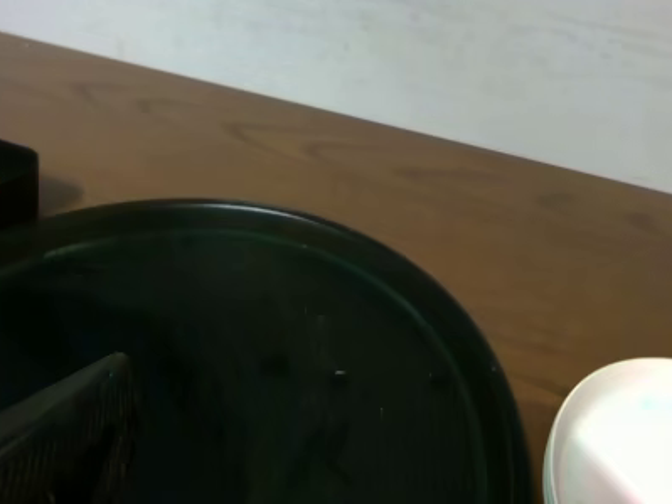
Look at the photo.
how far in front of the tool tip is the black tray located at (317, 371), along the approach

176mm.

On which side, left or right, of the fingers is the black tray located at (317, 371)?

Left.

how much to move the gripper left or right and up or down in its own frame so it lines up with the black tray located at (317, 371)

Left 50mm, down 153mm.

